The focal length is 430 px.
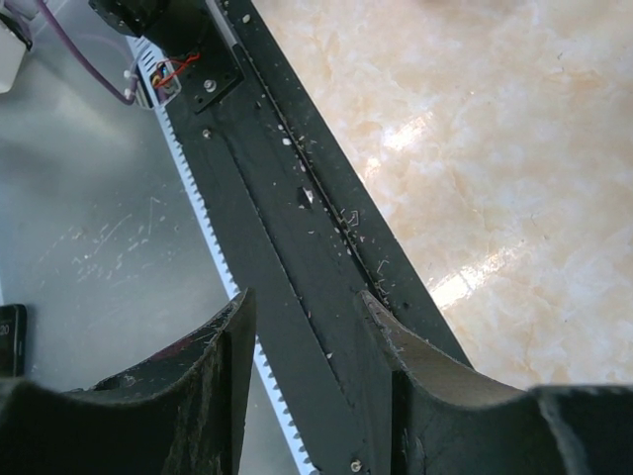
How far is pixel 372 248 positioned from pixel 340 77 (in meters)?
0.167

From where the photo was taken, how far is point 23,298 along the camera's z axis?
1.849 ft

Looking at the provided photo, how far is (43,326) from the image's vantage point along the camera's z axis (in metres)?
0.534

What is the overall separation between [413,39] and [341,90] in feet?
0.252

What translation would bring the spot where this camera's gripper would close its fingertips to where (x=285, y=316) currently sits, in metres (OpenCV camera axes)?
(-0.024, 0.049, 0.232)

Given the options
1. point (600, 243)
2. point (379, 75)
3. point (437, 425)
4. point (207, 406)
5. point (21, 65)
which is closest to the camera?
point (437, 425)

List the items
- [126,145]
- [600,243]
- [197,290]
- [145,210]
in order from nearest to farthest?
[600,243]
[197,290]
[145,210]
[126,145]

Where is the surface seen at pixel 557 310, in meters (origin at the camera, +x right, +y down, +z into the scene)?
(0.166, 0.050, 0.293)

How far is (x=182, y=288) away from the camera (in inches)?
17.40

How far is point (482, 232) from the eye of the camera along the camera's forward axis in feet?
1.064

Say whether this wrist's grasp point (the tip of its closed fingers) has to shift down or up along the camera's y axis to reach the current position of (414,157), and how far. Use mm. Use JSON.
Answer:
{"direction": "up", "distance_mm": 88}

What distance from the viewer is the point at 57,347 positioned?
514 millimetres

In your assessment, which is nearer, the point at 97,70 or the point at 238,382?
the point at 238,382

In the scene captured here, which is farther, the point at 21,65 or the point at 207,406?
the point at 21,65

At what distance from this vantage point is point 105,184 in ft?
1.725

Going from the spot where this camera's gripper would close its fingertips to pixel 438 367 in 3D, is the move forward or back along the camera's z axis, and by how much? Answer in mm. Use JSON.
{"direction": "back", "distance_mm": 67}

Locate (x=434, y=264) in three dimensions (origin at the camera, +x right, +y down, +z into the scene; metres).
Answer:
(0.093, 0.021, 0.336)

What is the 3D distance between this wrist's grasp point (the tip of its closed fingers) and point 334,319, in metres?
0.220

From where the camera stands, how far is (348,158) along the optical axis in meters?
0.386

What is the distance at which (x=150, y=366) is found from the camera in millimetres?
83

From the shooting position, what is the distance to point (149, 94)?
0.519m

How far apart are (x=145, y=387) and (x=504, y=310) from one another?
29.1 cm

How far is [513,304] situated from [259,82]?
12.78 inches

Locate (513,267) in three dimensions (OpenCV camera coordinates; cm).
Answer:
(14.3, 2.2, 31.0)

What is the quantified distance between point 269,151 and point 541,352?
0.292 metres

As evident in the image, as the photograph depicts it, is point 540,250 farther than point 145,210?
No
